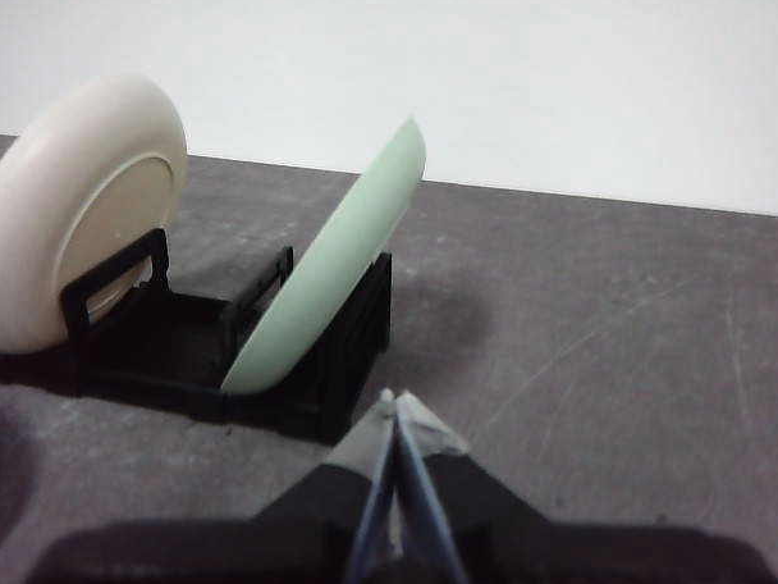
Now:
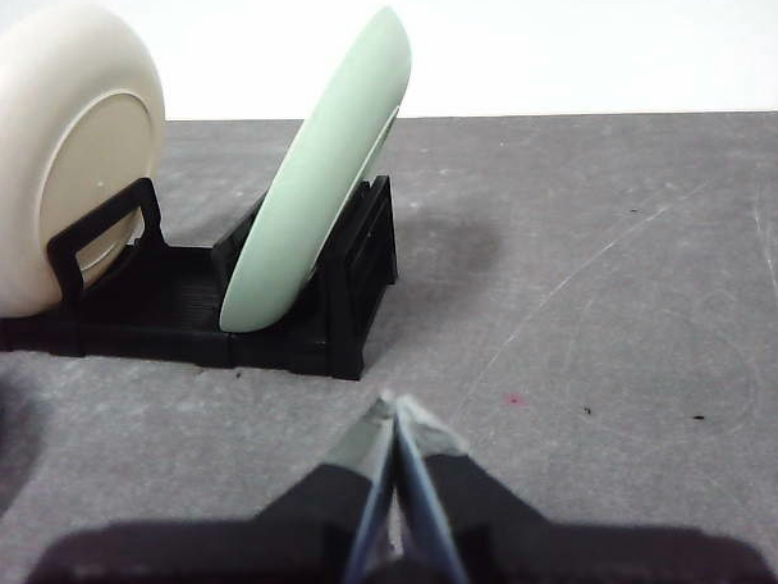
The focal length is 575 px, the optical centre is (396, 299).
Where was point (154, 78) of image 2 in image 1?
[181, 140]
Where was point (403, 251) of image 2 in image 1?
[396, 319]
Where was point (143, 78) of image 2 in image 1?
[172, 142]
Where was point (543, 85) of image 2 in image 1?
[540, 164]
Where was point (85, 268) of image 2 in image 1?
[91, 311]
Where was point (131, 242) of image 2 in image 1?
[136, 285]
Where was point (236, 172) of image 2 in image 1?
[241, 218]
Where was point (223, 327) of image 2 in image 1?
[223, 387]
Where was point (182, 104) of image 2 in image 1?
[194, 142]
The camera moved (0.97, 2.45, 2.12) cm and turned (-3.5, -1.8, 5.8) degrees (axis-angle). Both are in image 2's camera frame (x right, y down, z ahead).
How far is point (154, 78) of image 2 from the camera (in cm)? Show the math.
Match in image 1: (181, 140)
Lens distortion: small
Without the rotation = (181, 140) rotated by (3.5, 1.8, -5.8) degrees = (181, 126)
Shift in y = 126 - 78 = 48 px
Pixels from centre = 126 - 299 = -173 px
Depth = (focal length · move down - pixels from centre · move ahead) / shift = (575 · 2.45 - (-173) · 2.12) / 48 = (1408.75 - (-366.76)) / 48 = 1775.51 / 48 = 37.0 cm
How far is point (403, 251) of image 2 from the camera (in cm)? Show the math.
Match in image 1: (396, 319)
Lens distortion: small
Without the rotation = (396, 319) rotated by (3.5, 1.8, -5.8) degrees = (414, 283)
Shift in y = 283 - 251 = 32 px
Pixels from centre = 283 - 299 = -16 px
Depth = (focal length · move down - pixels from centre · move ahead) / shift = (575 · 2.45 - (-16) · 2.12) / 32 = (1408.75 - (-33.92)) / 32 = 1442.67 / 32 = 45.1 cm
